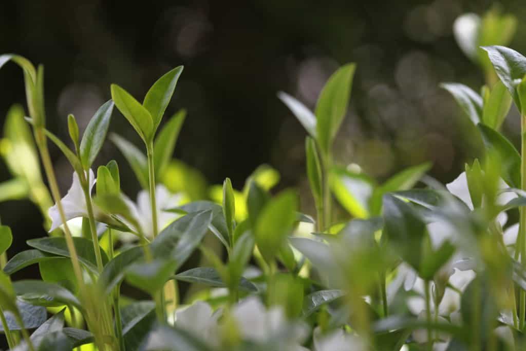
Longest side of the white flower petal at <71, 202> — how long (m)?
0.027 m
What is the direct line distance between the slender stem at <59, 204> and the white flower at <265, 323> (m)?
0.082 m
